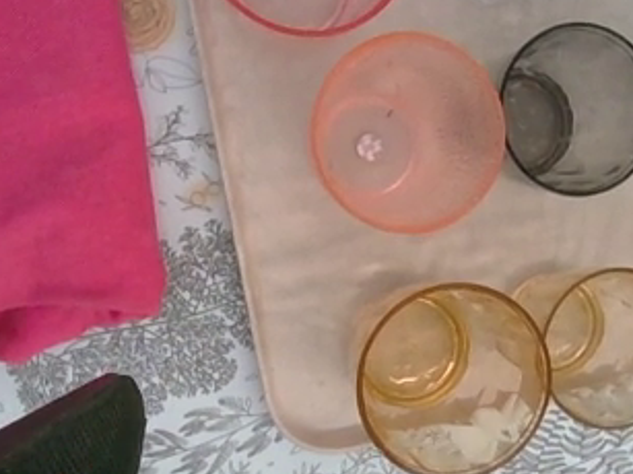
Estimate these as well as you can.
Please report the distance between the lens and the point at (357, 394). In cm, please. 32.2 centimeters
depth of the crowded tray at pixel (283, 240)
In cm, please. 40.7 centimeters
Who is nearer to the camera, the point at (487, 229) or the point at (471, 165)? the point at (471, 165)
